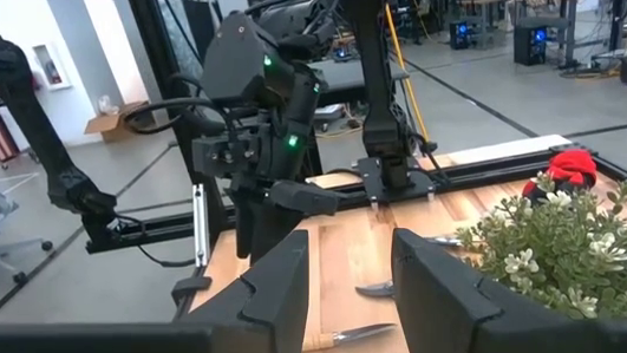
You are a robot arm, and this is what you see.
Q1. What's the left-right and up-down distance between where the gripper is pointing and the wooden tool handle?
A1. left by 0.9 cm / down by 28.9 cm

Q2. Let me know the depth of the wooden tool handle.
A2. 46.1 cm

